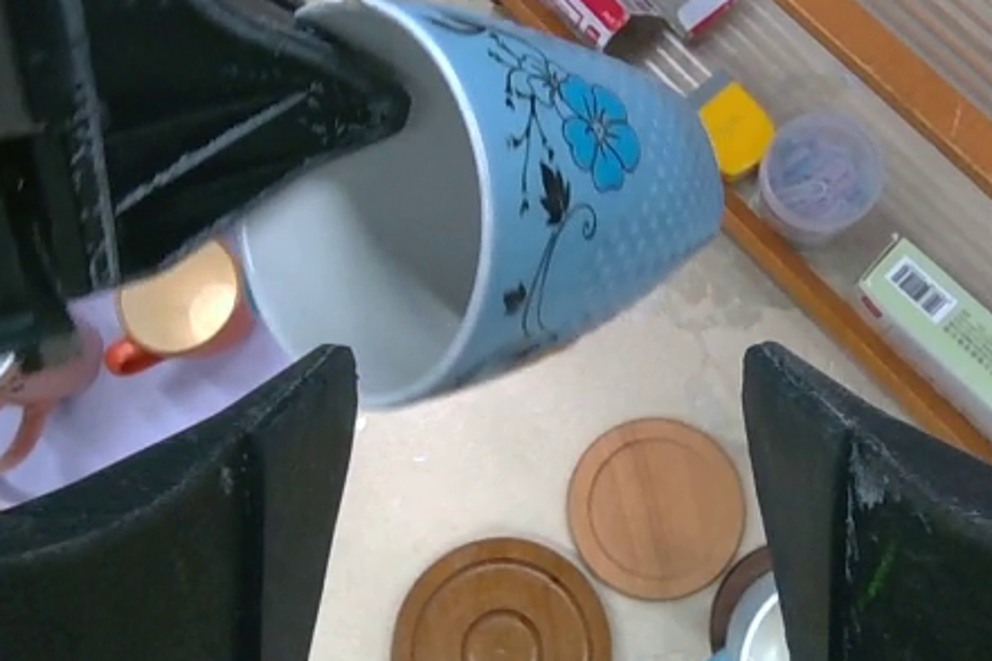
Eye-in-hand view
Query: State the distance between the gripper fingertips and the pale blue cup at (547, 180).
Result: 3.2 centimetres
Query: What forward distance along the tool axis separates the fingertips from the bare light brown coaster at (657, 500)?
Result: 10.8 centimetres
Query: Before grasping the bare light brown coaster at (657, 500), does the gripper need to go left? Return a boolean.
Result: false
